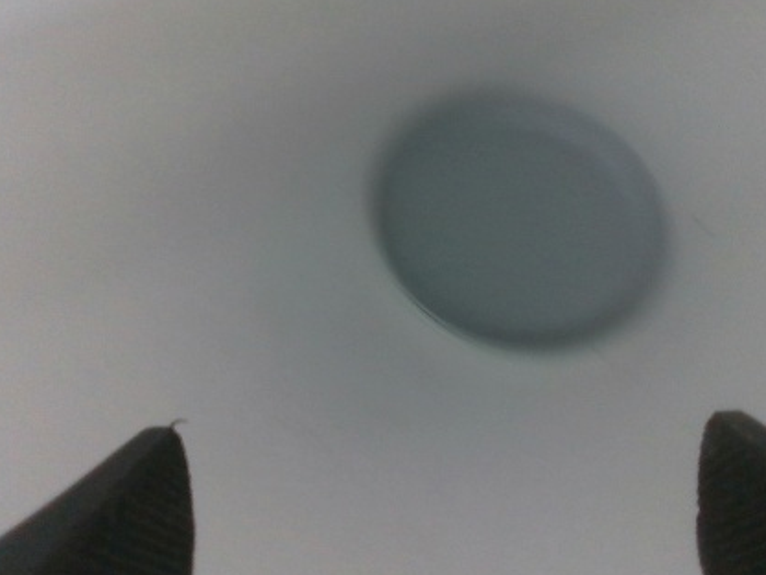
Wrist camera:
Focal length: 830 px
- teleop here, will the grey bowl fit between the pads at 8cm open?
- no
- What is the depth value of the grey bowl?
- ~52.9cm
